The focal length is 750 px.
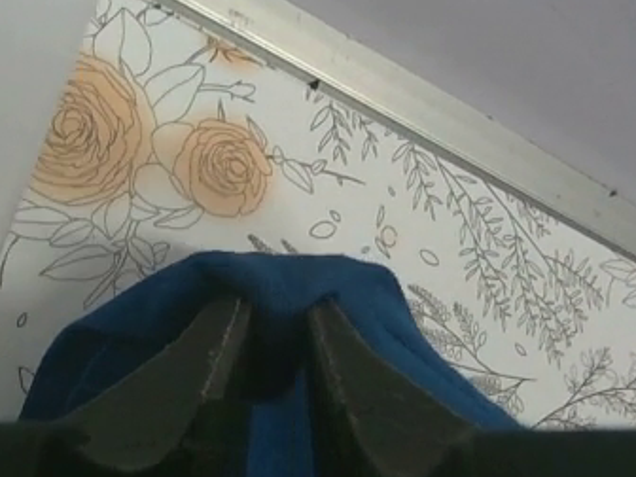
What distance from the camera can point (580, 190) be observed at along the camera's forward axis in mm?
292

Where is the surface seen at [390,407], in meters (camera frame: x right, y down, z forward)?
(0.008, 0.020, 0.087)

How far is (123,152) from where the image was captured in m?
0.183

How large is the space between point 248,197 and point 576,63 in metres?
0.115

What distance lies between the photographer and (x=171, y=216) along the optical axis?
18.8cm

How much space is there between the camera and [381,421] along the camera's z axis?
8.2 cm

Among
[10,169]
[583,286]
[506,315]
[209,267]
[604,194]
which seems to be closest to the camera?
[209,267]

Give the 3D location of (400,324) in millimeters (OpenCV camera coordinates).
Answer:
(16, 17, 150)

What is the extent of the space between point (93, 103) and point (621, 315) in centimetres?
20.4

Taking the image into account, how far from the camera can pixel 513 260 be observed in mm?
253

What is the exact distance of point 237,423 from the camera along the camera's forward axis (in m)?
0.115

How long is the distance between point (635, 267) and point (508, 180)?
0.066 m

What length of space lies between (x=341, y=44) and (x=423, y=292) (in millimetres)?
80

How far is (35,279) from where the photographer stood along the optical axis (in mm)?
168

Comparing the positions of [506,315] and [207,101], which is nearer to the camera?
[207,101]

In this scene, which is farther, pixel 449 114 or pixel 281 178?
pixel 449 114

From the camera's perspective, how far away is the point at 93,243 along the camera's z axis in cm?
17.6

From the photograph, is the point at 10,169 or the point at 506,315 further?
the point at 506,315

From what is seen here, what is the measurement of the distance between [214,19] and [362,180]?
63 millimetres

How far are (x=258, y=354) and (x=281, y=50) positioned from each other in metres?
0.113

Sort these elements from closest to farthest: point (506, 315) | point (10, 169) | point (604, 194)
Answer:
1. point (10, 169)
2. point (506, 315)
3. point (604, 194)

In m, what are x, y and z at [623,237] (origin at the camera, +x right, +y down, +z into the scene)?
(0.120, -0.001, 0.297)

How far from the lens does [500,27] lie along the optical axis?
0.227m
